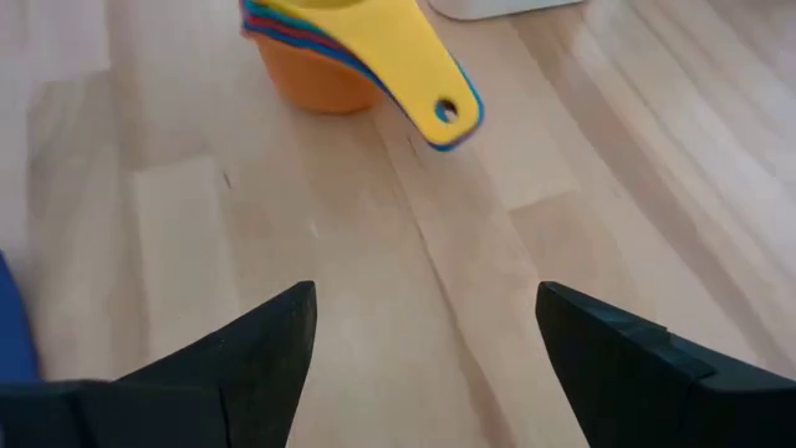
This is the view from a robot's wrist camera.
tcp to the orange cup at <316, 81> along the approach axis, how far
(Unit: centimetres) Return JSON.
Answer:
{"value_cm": 12.3}
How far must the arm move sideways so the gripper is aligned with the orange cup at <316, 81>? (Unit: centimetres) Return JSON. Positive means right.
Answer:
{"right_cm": -5.1}
